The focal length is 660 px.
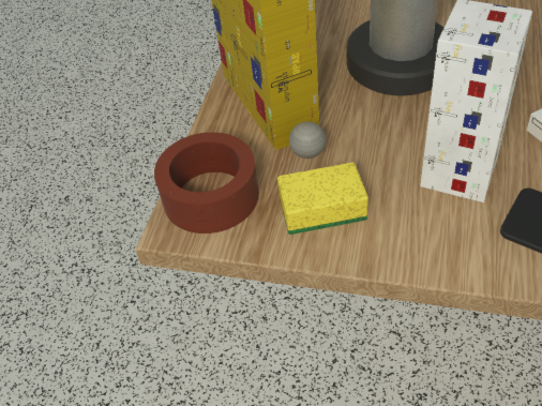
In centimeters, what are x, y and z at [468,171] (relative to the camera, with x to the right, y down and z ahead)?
(20.5, -3.2, 67.5)

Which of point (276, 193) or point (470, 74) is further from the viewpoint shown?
point (276, 193)

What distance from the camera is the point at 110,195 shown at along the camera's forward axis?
1.86 m

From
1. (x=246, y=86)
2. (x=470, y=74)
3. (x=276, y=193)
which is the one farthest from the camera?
(x=246, y=86)

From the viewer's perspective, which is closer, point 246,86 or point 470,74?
point 470,74

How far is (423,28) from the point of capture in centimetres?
78.9

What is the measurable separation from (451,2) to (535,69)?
0.19 m

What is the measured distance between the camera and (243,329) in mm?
1532

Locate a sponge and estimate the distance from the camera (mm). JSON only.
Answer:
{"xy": [322, 198], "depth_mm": 673}

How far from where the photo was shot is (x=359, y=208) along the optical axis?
678mm

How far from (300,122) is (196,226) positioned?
17.8cm

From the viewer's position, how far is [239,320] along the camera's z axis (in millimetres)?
1548

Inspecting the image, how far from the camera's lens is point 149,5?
2.52 meters

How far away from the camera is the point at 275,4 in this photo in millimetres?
641

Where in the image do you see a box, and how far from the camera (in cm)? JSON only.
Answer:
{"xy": [471, 95], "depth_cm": 60.6}

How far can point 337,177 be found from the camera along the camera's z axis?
69.1 cm

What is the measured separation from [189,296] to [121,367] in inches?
9.03

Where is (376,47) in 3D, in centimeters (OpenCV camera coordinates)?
(13.4, -19.7, 82.5)

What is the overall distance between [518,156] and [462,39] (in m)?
0.22
